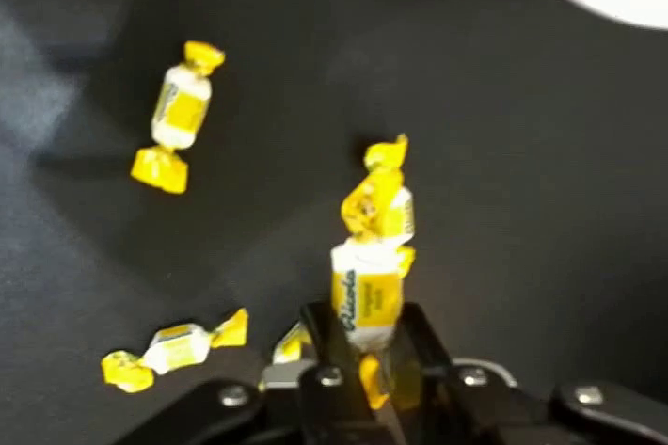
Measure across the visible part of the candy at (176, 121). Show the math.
Physical size: about 5.3 cm
Edge pixels: (156, 187), (200, 42)
Apparent size = sqrt((200 - 156)^2 + (187 - 42)^2) = 152 px
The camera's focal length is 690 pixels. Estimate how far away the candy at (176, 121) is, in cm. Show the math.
Depth = focal length * physical size / apparent size = 690 * 5.3 / 152 = 24.1 cm
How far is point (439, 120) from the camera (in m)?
0.27
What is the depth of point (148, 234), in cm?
27.3
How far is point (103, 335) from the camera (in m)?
0.29
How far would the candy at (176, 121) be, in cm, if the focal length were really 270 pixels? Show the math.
Depth = focal length * physical size / apparent size = 270 * 5.3 / 152 = 9.4 cm
